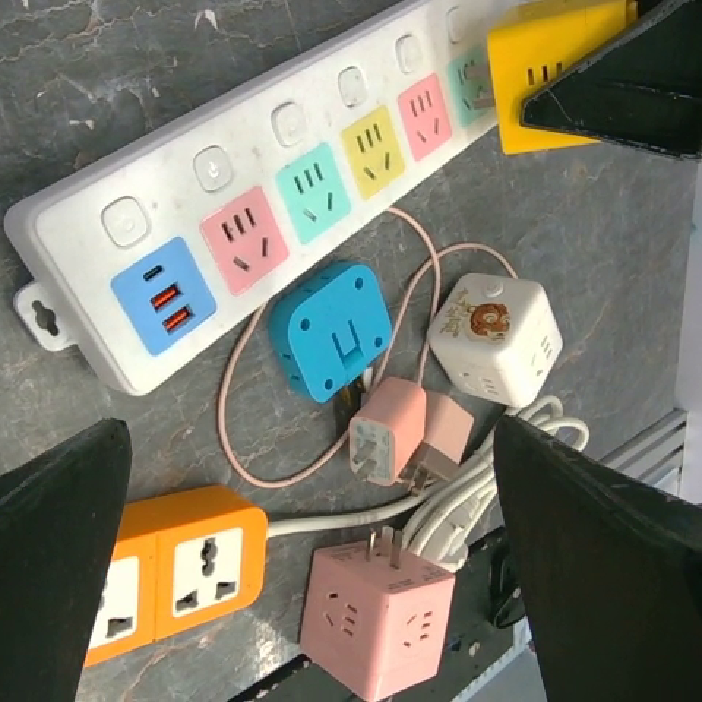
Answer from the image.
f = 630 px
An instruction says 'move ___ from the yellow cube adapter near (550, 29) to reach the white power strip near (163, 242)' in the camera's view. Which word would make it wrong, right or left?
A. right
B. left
A. right
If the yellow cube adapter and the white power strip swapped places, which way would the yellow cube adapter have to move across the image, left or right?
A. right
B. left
B. left
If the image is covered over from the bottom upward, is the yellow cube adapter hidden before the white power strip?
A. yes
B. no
B. no
